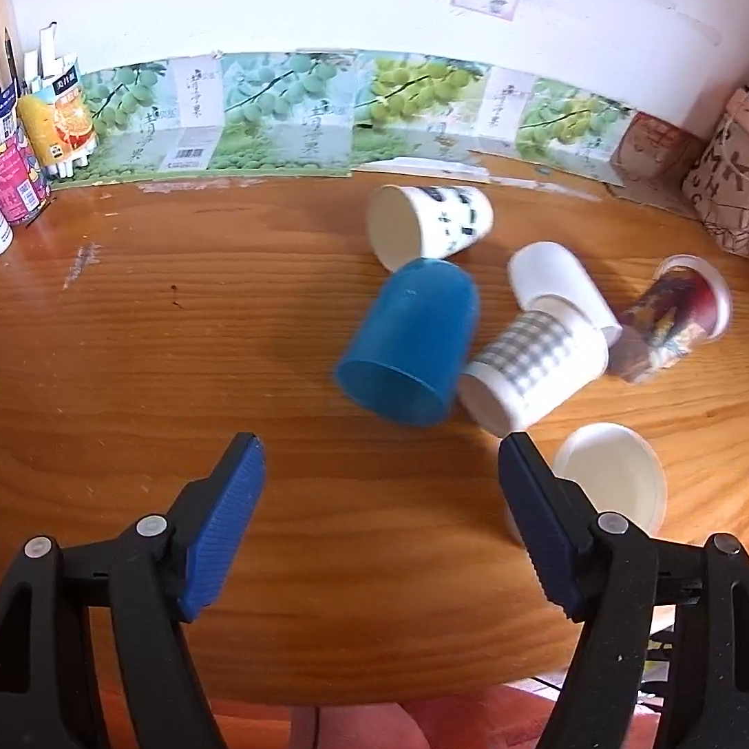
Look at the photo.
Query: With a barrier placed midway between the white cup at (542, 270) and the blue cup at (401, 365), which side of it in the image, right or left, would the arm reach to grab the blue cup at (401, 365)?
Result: left
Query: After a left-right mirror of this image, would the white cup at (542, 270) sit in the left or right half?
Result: left
